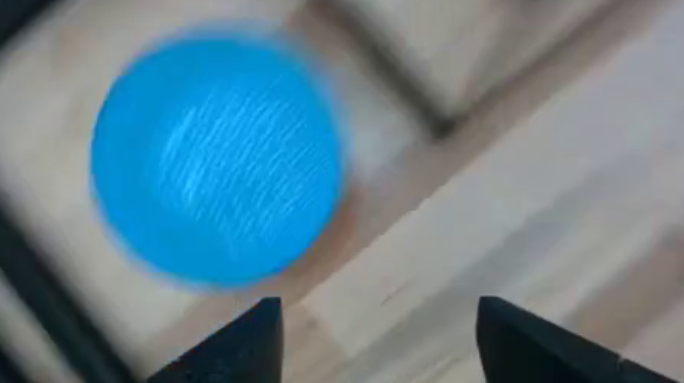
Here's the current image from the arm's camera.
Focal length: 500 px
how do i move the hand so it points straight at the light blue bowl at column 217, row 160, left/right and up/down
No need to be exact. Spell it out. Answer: left three inches, up zero inches
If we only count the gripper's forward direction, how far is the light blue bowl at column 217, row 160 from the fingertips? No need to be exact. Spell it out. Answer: six inches
